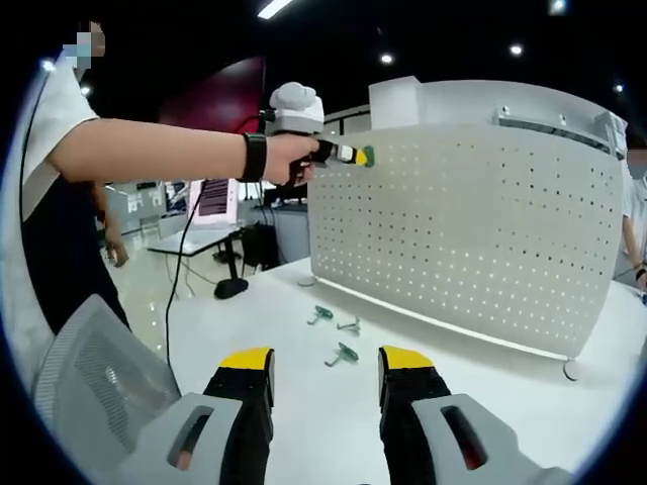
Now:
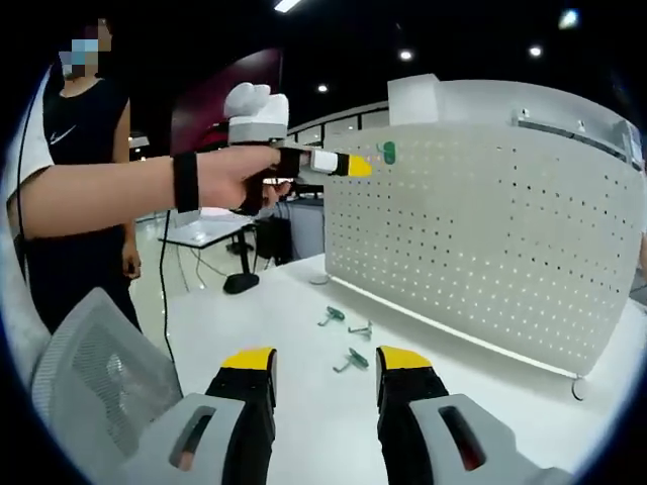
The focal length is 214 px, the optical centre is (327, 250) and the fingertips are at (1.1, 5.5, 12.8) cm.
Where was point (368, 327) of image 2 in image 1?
[356, 323]
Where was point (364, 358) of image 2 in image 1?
[354, 352]
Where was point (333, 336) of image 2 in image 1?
[322, 333]
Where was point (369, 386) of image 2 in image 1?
[366, 382]
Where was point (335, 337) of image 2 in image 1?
[324, 334]
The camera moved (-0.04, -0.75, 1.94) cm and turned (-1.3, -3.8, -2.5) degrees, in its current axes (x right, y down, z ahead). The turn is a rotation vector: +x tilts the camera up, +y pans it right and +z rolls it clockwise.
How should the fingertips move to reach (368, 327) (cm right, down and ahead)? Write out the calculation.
In image 1: (356, 323)
Lens distortion: small
Corrected for the turn = (356, 323) rotated by (1.3, 3.8, 2.5) degrees = (367, 320)
Parallax in y = 320 - 327 = -7 px, too small to triangulate
Estimated depth: about 36.0 cm
Right of the camera: about 7.4 cm
Down from the camera: about 13.9 cm
Offset = (right, down, depth) - fingertips = (7.4, 13.9, 36.0) - (1.1, 5.5, 12.8) = (6.3, 8.4, 23.2) cm
If I closed now, would that point be between the fingertips? no
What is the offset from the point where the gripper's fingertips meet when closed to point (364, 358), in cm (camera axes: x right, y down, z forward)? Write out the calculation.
In image 1: (354, 352)
Lens distortion: too large to triangulate
Estimated depth: about 28.5 cm
Right of the camera: about 5.5 cm
Down from the camera: about 16.1 cm
Offset = (right, down, depth) - fingertips = (5.5, 16.1, 28.5) - (1.1, 5.5, 12.8) = (4.4, 10.6, 15.7) cm
If I closed now, would that point be between the fingertips? no
